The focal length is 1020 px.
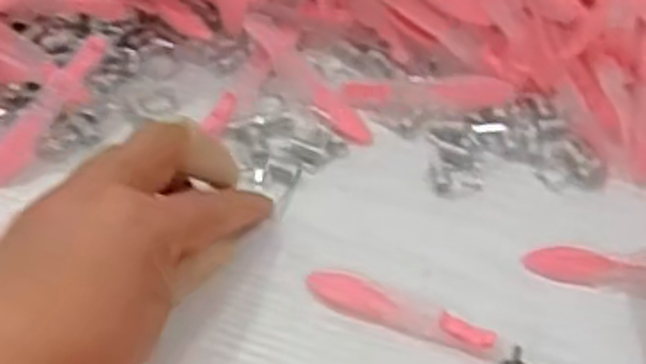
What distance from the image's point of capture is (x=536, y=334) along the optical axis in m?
0.411

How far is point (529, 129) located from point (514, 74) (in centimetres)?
2.7

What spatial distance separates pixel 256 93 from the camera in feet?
1.549

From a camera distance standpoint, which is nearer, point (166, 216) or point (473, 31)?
point (166, 216)

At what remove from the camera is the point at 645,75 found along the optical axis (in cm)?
46.5

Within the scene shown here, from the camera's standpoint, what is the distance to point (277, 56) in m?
0.479

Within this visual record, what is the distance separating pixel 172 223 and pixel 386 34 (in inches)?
6.29

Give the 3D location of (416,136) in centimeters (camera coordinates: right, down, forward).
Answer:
(4.3, -2.1, 46.3)

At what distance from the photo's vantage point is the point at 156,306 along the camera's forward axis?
37.1cm

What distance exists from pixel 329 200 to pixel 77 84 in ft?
0.397

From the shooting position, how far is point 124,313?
361 mm

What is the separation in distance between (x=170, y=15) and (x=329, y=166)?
0.108m

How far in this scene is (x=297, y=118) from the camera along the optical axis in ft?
1.551

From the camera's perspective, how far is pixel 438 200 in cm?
44.5

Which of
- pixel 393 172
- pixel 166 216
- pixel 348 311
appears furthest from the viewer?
pixel 393 172

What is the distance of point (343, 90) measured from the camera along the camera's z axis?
47.2cm

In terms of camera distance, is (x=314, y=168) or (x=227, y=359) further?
(x=314, y=168)

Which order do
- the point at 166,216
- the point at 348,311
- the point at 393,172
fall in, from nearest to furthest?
the point at 166,216, the point at 348,311, the point at 393,172

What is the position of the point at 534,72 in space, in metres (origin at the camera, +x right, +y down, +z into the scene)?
(0.098, -0.051, 0.470)

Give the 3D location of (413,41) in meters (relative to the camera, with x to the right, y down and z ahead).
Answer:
(0.042, -0.065, 0.475)

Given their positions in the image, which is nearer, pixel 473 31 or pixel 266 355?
pixel 266 355

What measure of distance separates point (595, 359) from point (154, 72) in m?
0.233

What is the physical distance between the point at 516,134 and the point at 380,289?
0.342 feet
